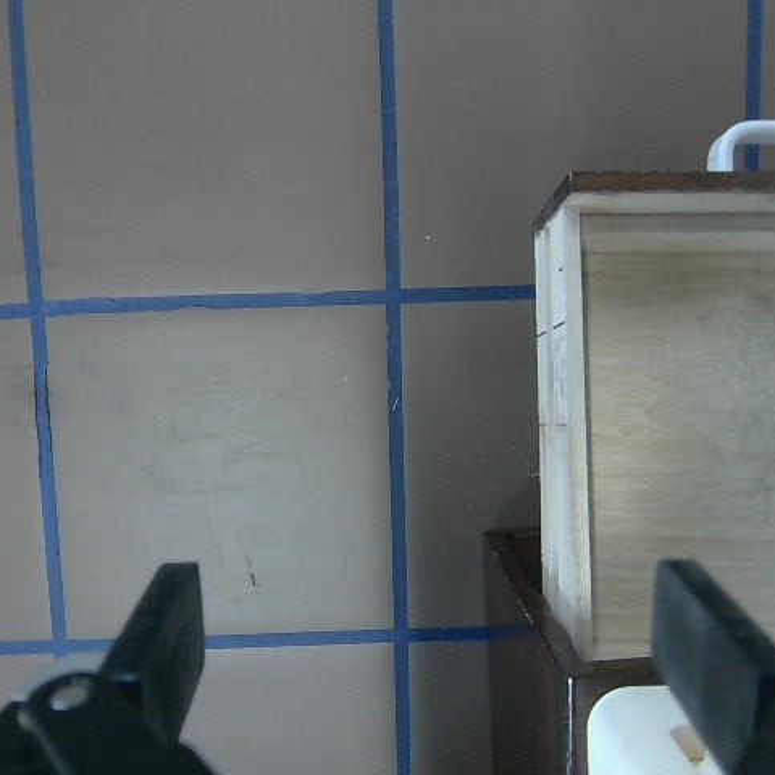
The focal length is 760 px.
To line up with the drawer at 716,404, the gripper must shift right.
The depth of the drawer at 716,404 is 400 millimeters.
